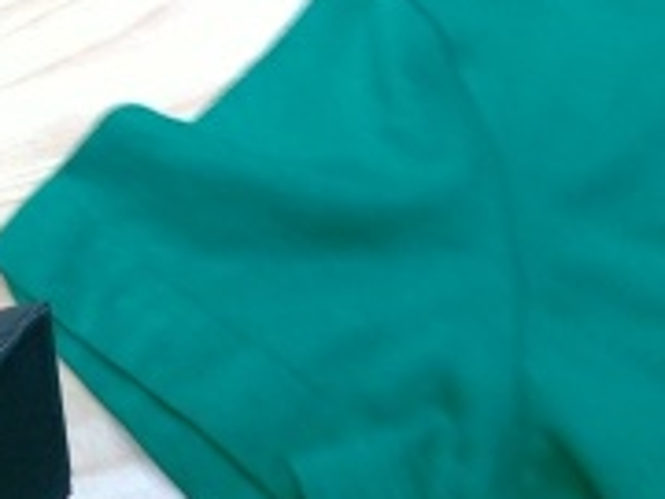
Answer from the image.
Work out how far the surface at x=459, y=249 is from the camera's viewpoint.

6.7 in

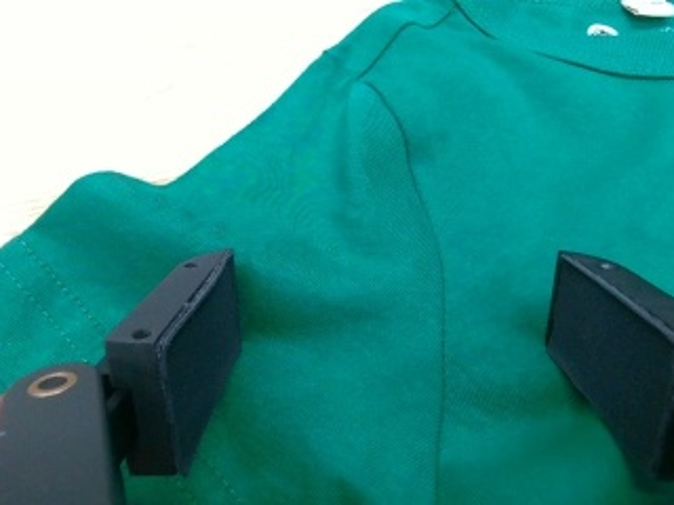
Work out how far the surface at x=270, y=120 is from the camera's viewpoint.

5.5 in

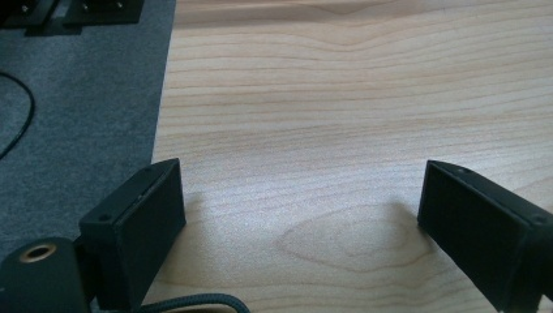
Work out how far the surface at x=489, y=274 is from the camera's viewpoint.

2.6 in

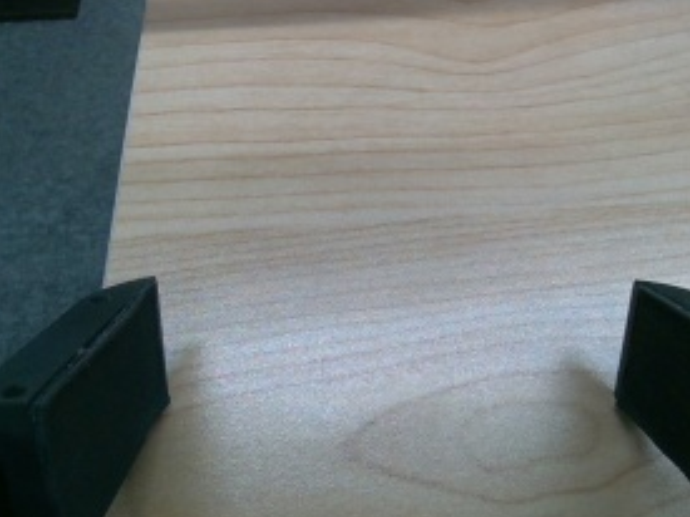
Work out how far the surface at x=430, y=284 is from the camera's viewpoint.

4.5 in

